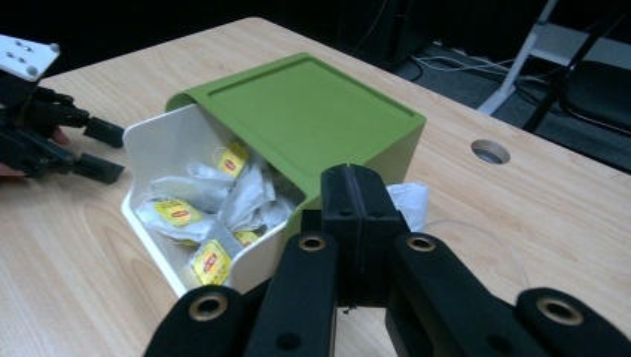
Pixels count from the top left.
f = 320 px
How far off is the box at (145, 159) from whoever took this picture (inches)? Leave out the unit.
9.6
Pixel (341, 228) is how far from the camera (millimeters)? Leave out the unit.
82
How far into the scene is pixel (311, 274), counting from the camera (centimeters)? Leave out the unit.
6.3
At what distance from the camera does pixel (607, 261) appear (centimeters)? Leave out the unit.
31.6
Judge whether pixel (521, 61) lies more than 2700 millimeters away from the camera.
No
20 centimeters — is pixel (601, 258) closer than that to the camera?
No
